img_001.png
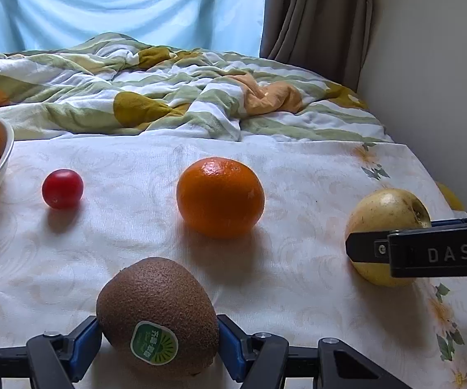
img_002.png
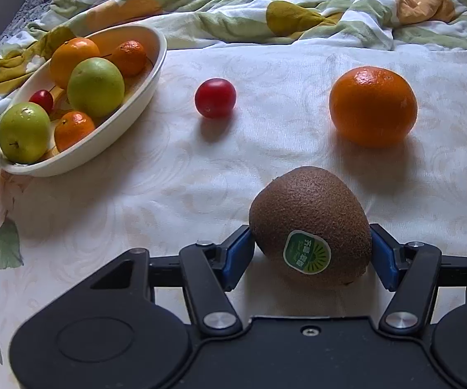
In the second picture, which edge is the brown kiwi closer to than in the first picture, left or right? right
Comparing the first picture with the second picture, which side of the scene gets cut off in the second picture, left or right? right
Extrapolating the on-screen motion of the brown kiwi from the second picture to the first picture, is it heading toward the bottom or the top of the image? the bottom
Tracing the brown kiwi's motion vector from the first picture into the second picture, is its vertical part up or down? up
